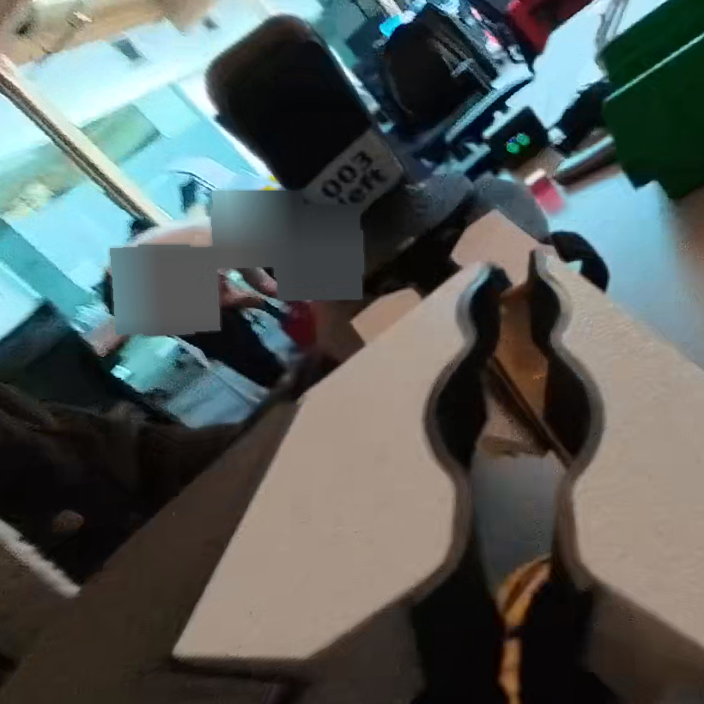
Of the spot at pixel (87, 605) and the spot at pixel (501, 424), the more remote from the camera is the spot at pixel (501, 424).
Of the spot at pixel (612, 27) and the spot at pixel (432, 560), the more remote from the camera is the spot at pixel (612, 27).
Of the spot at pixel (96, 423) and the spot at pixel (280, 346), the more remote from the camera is the spot at pixel (280, 346).
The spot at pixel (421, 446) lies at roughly 8.8 cm from the camera.
